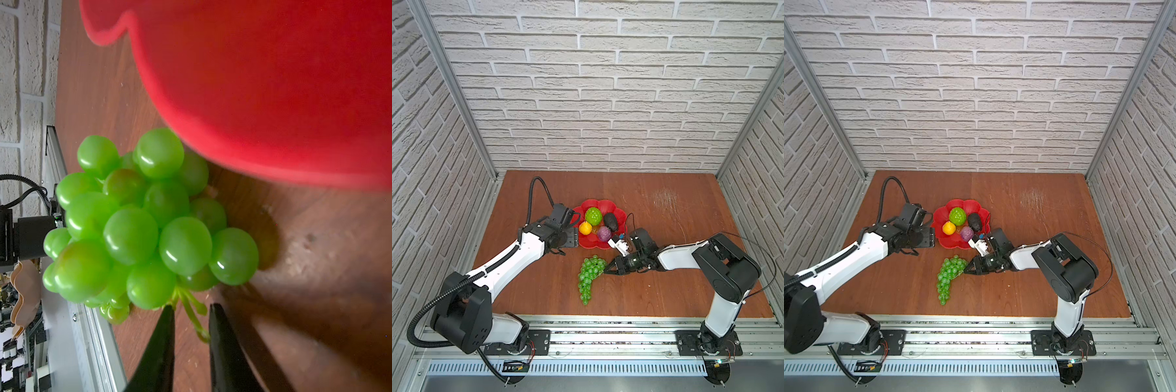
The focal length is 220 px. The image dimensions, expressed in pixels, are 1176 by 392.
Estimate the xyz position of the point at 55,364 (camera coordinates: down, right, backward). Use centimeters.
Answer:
(36.2, -32.2, -50.7)

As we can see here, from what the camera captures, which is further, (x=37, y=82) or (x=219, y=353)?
(x=37, y=82)

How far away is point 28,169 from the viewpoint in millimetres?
593

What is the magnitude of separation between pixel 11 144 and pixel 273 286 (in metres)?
0.684

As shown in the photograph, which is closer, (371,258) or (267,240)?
(371,258)

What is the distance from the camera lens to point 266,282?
0.085 m

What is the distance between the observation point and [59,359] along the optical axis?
1.490 feet

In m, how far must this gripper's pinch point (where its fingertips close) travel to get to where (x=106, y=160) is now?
0.074

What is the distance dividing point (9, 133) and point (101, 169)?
600 millimetres

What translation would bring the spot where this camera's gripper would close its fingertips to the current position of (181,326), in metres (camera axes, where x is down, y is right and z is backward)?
(0.022, -0.006, -0.034)

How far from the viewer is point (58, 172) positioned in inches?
17.33

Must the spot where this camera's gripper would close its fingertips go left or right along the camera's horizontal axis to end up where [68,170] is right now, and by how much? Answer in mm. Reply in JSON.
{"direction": "left", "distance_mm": 221}

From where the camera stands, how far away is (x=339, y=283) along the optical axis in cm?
6.6

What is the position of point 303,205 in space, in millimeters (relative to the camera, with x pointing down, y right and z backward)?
(3, 35, -73)

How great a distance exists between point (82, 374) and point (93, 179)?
1.091 feet

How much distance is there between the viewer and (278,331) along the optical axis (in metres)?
0.082

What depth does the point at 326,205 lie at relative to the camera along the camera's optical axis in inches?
2.66

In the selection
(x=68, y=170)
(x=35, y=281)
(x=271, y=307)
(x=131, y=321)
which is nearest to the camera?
(x=271, y=307)

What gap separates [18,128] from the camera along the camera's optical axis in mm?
525

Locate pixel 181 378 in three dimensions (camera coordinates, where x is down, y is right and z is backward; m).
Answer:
(0.099, -0.009, -0.130)

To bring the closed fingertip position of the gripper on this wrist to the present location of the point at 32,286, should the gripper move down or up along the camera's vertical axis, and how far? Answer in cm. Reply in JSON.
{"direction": "down", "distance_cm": 20.6}

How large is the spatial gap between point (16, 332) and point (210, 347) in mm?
838

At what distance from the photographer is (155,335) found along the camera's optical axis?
74 millimetres

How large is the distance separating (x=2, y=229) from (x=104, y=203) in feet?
1.120

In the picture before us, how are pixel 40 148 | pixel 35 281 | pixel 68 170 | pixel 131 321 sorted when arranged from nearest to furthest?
pixel 131 321
pixel 68 170
pixel 40 148
pixel 35 281

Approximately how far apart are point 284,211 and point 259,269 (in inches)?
0.98
